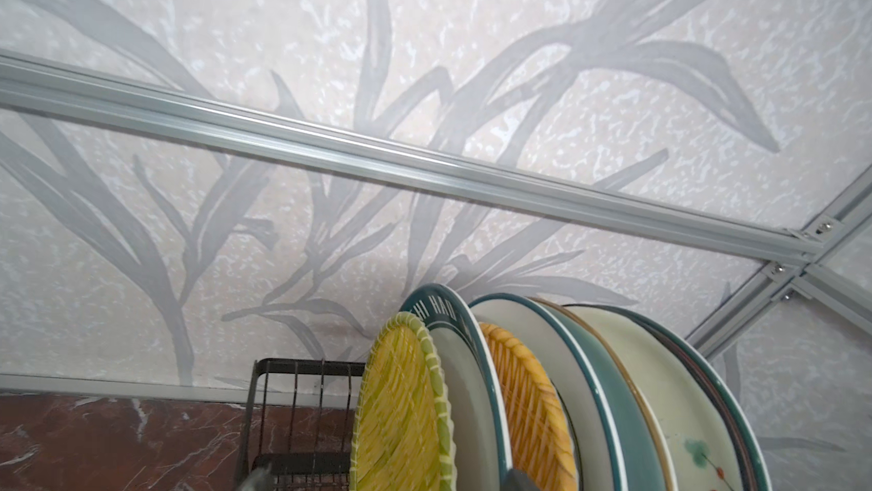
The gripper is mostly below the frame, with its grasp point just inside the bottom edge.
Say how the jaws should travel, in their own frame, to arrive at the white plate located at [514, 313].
Right by 8.2 centimetres, down by 2.6 centimetres, forward by 13.0 centimetres.
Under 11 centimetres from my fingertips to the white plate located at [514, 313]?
No.
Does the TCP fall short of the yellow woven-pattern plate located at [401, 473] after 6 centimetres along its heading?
Yes.
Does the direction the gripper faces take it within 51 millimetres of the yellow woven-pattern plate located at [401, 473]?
No.
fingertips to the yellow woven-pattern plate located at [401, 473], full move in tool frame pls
Right by 0.9 centimetres, down by 10.5 centimetres, forward by 8.2 centimetres.
